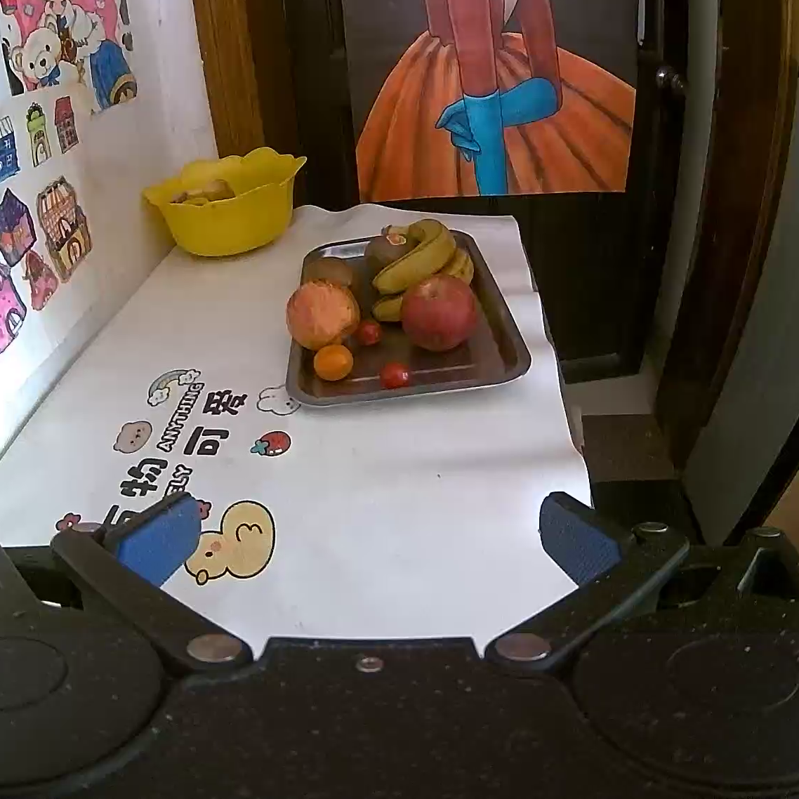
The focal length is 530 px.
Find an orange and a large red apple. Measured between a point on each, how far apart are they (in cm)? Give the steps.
Orange: pixel (334, 359), depth: about 43.7 cm
Large red apple: pixel (439, 306), depth: about 43.2 cm
Difference across the image: about 9.8 cm
Depth difference = 43.7 - 43.2 = 0.5 cm
Distance = sqrt(difference across the image^2 + depth difference^2) = sqrt(9.8^2 + 0.5^2) = 9.8 cm
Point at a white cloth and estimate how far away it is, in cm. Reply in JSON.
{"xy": [404, 508], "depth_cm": 33.5}
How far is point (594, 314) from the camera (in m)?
1.217
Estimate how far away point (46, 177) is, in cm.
44.0
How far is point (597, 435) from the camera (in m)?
1.208
